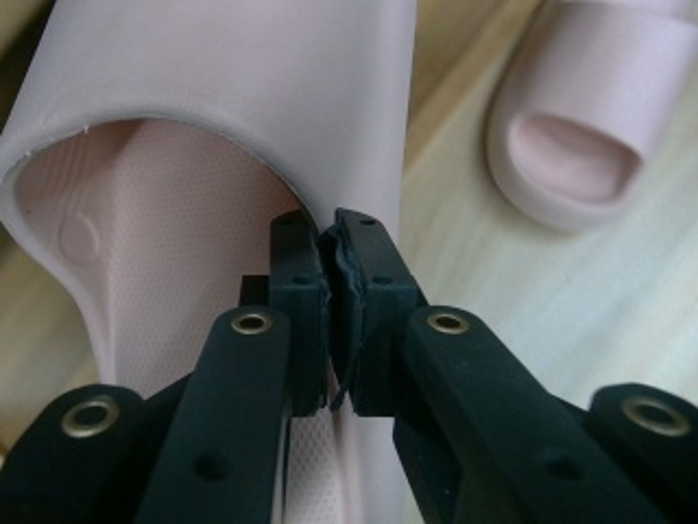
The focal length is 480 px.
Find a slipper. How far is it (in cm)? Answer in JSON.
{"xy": [590, 90], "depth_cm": 30.1}
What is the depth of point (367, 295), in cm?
8.5
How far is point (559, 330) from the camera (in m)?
0.33
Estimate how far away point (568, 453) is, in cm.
5.3
